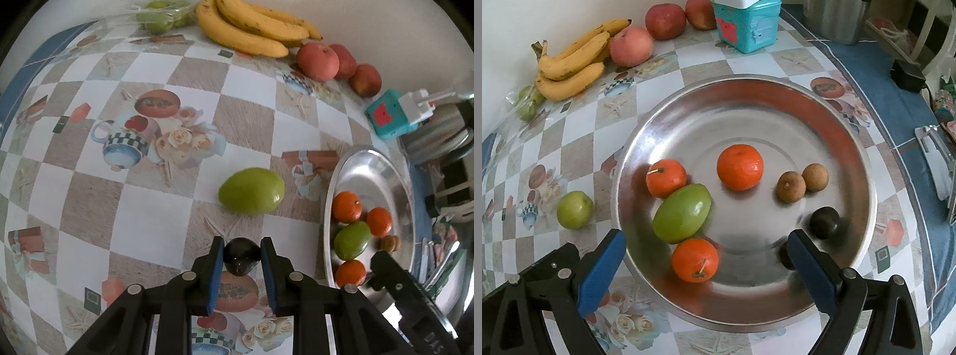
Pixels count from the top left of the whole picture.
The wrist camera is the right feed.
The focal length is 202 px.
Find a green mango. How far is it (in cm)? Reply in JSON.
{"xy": [682, 213], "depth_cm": 14.9}
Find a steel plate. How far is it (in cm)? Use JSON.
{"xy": [821, 107], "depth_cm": 16.3}
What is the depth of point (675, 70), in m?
0.25
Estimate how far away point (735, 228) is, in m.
0.17
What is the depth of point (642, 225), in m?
0.17
